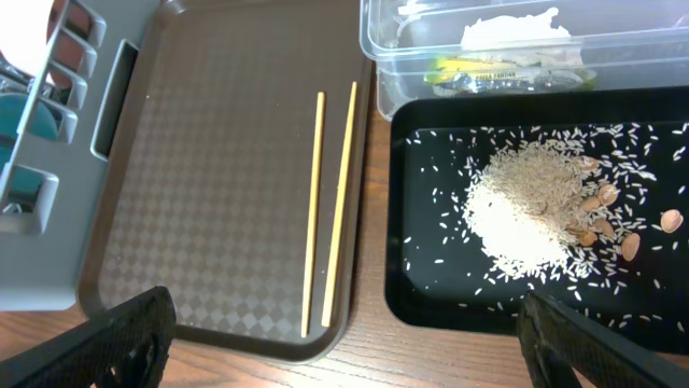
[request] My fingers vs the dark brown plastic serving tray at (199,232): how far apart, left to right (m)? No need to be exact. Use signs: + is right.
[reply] -0.15
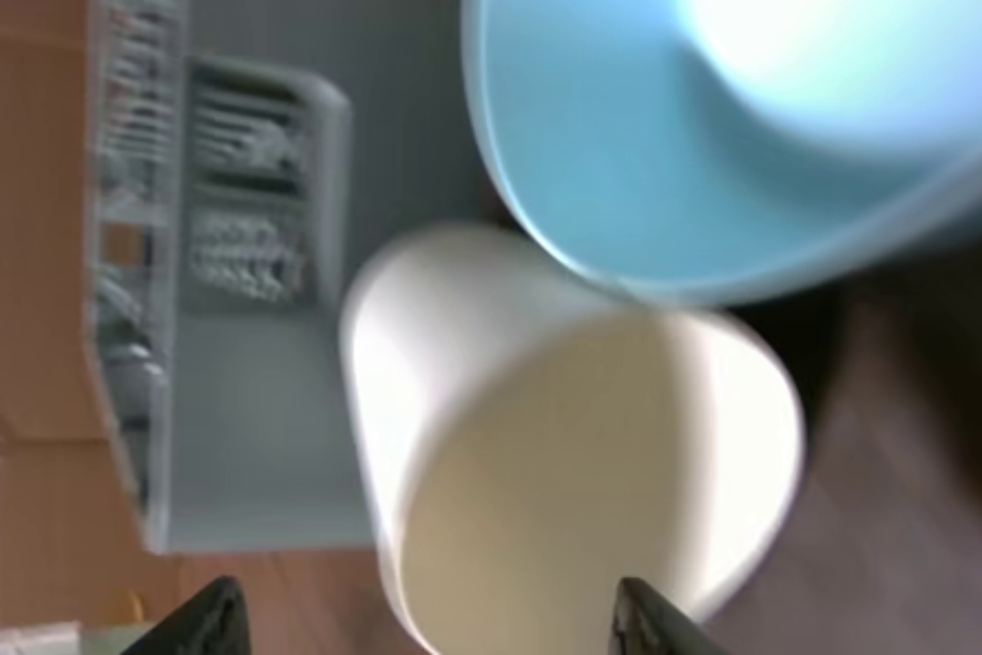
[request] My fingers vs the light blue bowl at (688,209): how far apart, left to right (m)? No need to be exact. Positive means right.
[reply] +0.05
